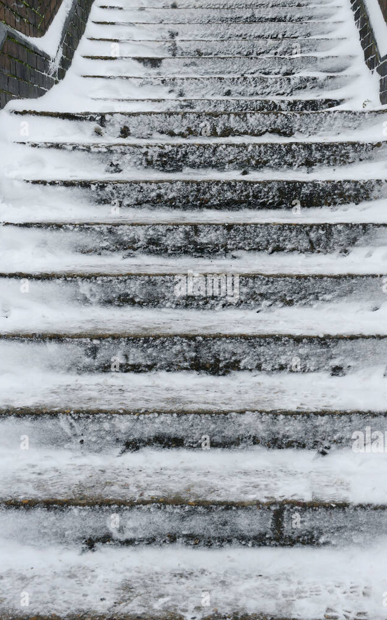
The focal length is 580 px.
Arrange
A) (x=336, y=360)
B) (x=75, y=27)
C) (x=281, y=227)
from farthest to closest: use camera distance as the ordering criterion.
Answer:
1. (x=75, y=27)
2. (x=281, y=227)
3. (x=336, y=360)

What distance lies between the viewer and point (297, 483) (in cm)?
166

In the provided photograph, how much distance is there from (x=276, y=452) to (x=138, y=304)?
75cm

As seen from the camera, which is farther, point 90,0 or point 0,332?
point 90,0

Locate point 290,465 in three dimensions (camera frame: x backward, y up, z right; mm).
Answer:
(-1738, -471, 292)

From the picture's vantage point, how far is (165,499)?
5.22ft

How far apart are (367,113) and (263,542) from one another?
6.96 feet

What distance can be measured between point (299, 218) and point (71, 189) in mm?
982

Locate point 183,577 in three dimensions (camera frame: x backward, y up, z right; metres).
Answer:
(-1.53, -0.71, -0.03)

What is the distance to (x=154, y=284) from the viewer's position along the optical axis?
83.9 inches

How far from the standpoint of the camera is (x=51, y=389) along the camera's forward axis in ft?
6.26

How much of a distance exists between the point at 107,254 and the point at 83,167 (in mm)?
564

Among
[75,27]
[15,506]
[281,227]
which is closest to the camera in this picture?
[15,506]

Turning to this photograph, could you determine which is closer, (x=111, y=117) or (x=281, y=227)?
(x=281, y=227)

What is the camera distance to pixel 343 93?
3.46 m

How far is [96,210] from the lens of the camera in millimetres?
2497

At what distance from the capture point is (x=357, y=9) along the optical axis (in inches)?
156

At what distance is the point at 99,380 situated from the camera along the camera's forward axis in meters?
1.95

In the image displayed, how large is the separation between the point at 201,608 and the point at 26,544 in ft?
1.73

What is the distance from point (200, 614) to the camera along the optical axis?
1407 mm

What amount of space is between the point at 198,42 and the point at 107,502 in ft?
10.7

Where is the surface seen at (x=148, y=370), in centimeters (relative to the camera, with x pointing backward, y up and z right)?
(-196, -21, -15)

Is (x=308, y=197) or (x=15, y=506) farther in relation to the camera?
(x=308, y=197)
